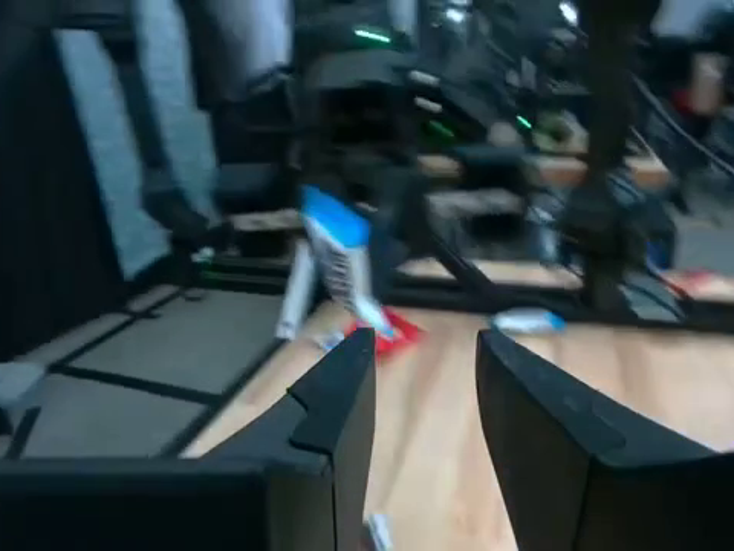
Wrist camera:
I want to know how far the surface at (688,61) is from the camera. (Unit: feet)
=> 10.3
How far apart are the surface at (167,386) and the surface at (74,224) in real space, point to point, in feet?
=> 3.1
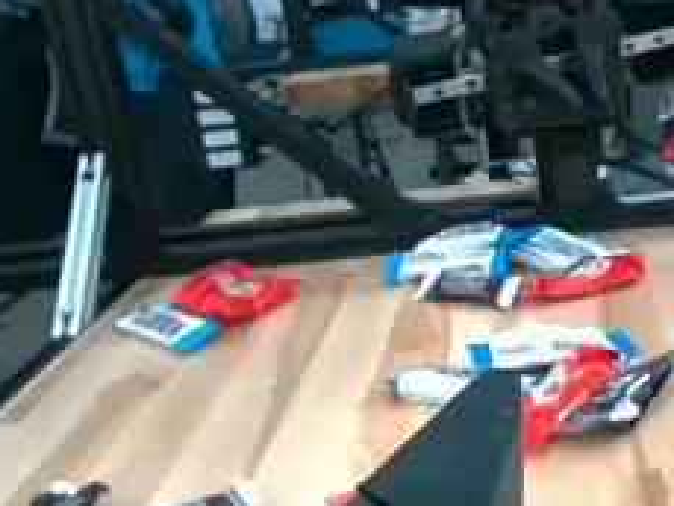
I want to know how far the surface at (504,239) is from the camera. (Unit: feet)
=> 2.3
How far apart are the surface at (139,422) and the surface at (407,48) in real space, point to point, in feet?
=> 0.9
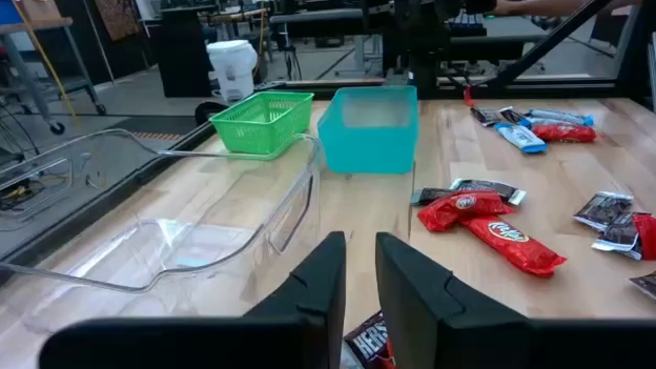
I want to know how far the surface at (26,189) is from the camera. (Unit: feet)
=> 8.0
How far apart are the surface at (70,186) and the surface at (26,189) in real space, point to point, in feet?
=> 1.1
